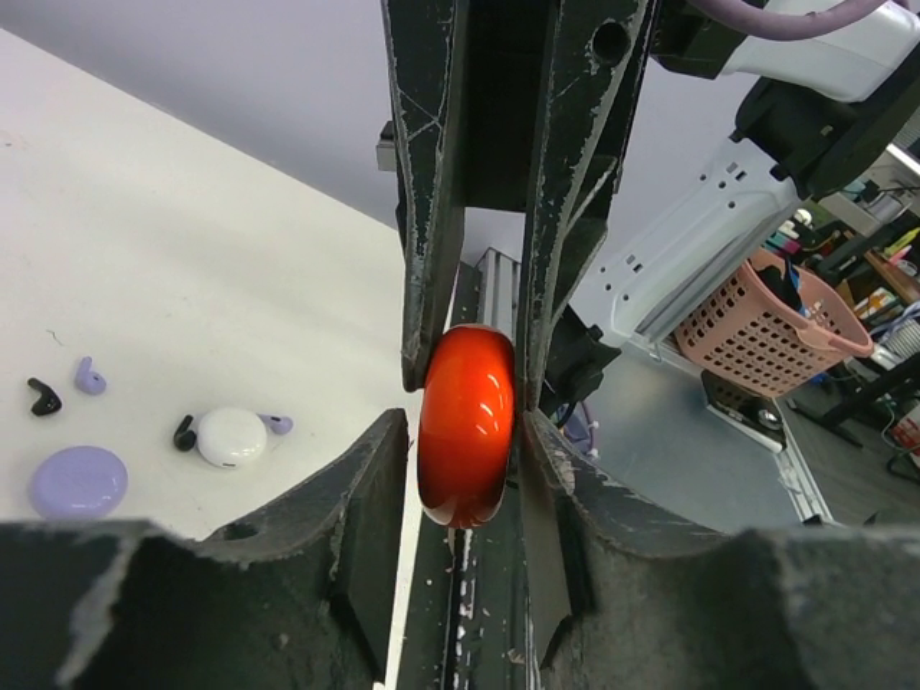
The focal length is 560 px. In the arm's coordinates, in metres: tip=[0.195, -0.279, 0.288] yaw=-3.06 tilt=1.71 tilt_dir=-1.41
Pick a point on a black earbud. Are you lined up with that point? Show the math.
Black earbud: at (49, 403)
Where the gripper would land if lowered vertically: (459, 416)
Offset right in the picture ≈ -0.174 m
Offset up in the picture ≈ 0.153 m
Picture right, in the arm's axes = (cos(yaw), sin(yaw)) = (cos(-3.06), sin(-3.06)) = (-0.997, -0.082)
Picture up, in the arm's axes = (-sin(yaw), cos(yaw)) = (0.082, -0.997)
Move = offset right · picture right + offset up · picture up = -0.174 · (-0.997, -0.082) + 0.153 · (0.082, -0.997) = (0.186, -0.138) m
New position = tip + move = (0.195, -0.279) + (0.186, -0.138) = (0.381, -0.417) m
Distance to move = √(0.186² + (-0.138)²) = 0.232 m
Lined up (within 0.02 m)? 0.232 ≥ 0.02, so no
